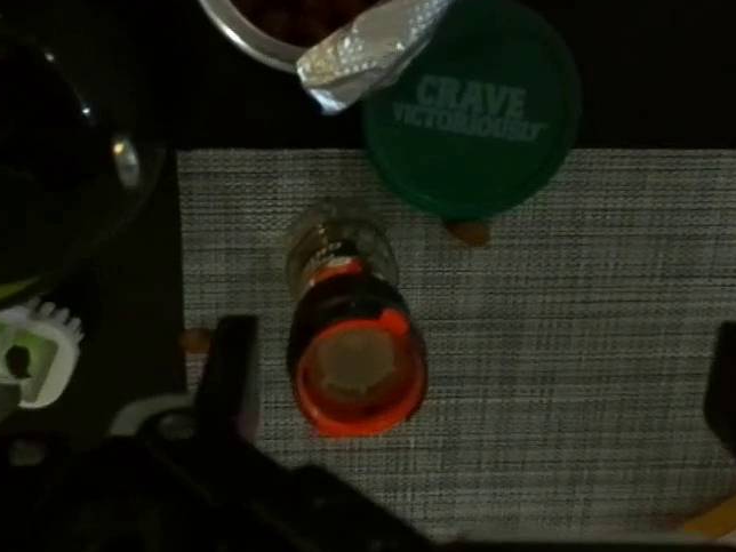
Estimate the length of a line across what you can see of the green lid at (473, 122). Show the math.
True size: about 8.5 cm
Edges: (402, 198), (556, 35)
Size in the image = sqrt((556 - 402)^2 + (198 - 35)^2) = 224 px
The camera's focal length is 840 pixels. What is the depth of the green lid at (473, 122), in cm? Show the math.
Depth = focal length * true size / size in the image = 840 * 8.5 / 224 = 31.9 cm
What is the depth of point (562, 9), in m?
0.321
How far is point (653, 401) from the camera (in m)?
0.381
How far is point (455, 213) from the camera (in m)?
0.339
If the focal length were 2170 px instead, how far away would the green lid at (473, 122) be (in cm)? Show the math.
Depth = focal length * true size / size in the image = 2170 * 8.5 / 224 = 82.3 cm
